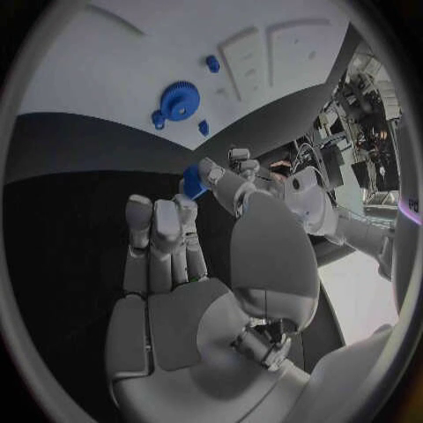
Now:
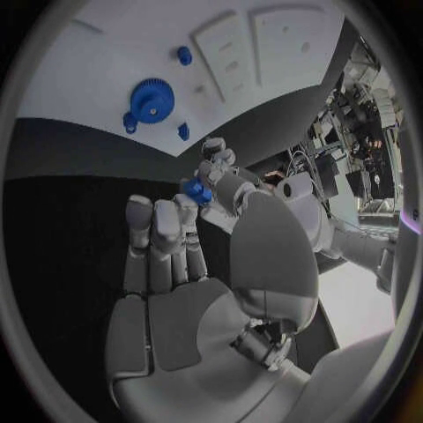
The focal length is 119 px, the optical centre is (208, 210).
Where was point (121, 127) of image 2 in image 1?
[150, 124]
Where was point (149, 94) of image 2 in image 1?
[179, 96]
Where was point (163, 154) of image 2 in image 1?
[181, 148]
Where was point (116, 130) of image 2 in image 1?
[144, 127]
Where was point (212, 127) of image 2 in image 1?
[228, 122]
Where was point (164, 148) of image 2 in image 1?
[183, 142]
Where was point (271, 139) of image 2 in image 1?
[279, 132]
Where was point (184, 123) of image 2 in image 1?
[204, 120]
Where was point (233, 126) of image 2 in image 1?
[246, 121]
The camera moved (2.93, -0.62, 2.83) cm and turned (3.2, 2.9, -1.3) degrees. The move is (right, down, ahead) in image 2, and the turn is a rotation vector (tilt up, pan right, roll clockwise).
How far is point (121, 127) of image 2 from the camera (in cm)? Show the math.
Match in image 1: (150, 124)
Lens distortion: too large to triangulate
Estimated depth ≈ 14.1 cm
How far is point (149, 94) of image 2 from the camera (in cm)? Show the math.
Match in image 1: (179, 96)
Lens distortion: too large to triangulate
Estimated depth ≈ 10.9 cm
